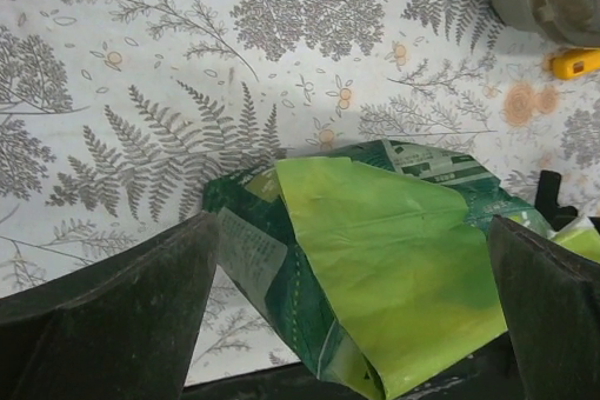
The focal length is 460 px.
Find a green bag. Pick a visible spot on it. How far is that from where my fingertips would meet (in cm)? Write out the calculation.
Where the fingertips would meet: pixel (353, 226), depth ≈ 14.9 cm
Green bag: pixel (355, 247), depth ≈ 21.8 cm
Forward = object depth − fingertip depth = 21.8 − 14.9 = 6.9 cm
Right of the fingertips ≈ 0.0 cm
Down from the fingertips ≈ 1.8 cm
Straight-line distance = √(forward² + right² + down²) = √(6.9² + 0.0² + 1.8²) = 7.1 cm
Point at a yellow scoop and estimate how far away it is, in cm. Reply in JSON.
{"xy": [572, 65], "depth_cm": 45.5}
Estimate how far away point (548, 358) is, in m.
0.103
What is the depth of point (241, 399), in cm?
38.3
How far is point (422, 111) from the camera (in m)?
0.406
